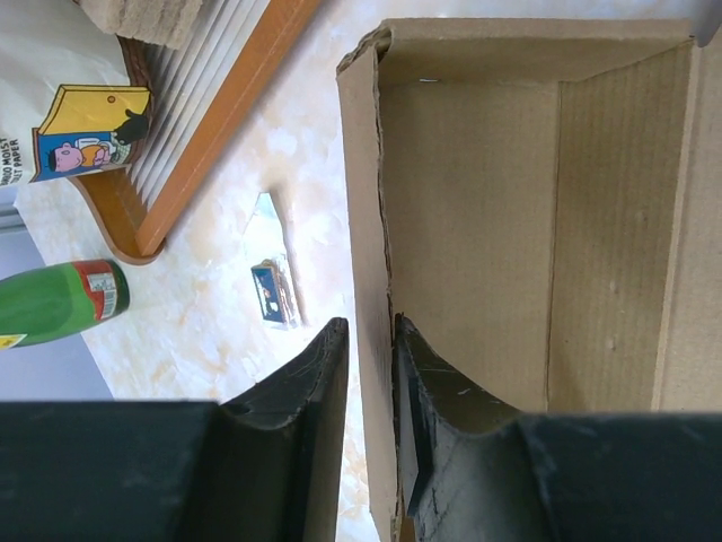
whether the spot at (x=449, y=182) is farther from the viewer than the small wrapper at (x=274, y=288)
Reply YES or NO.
NO

